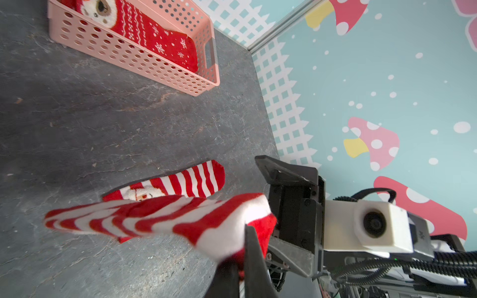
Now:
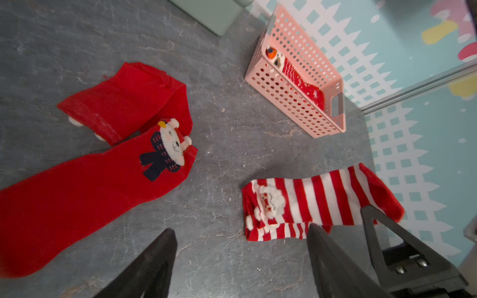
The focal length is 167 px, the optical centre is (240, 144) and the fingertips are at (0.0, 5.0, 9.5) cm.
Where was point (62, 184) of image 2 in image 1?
out of view
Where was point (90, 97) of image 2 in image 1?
out of view
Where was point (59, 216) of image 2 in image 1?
out of view
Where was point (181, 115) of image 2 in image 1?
out of view
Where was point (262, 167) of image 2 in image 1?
[128, 155]
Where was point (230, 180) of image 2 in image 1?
[73, 193]
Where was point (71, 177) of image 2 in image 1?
out of view
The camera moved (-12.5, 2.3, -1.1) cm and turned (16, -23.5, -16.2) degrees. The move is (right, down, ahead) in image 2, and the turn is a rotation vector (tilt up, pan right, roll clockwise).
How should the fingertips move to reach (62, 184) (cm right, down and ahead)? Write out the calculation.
Same point in image 1: out of view, so can't triangulate
Estimated depth ≈ 18.1 cm
Right of the camera ≈ -19.3 cm
Down from the camera ≈ 4.0 cm
Offset = (right, down, depth) − fingertips = (-19.3, 4.0, 18.1) − (0.0, 5.0, 9.5) = (-19.3, -1.0, 8.6) cm
If I closed now, would that point be between the fingertips? no
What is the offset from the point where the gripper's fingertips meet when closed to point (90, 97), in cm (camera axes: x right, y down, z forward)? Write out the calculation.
Same point in image 1: out of view, so can't triangulate
Estimated depth ≈ 20.9 cm
Right of the camera ≈ -18.8 cm
Down from the camera ≈ -5.6 cm
Offset = (right, down, depth) − fingertips = (-18.8, -5.6, 20.9) − (0.0, 5.0, 9.5) = (-18.8, -10.6, 11.4) cm
If I closed now, would that point be between the fingertips? no
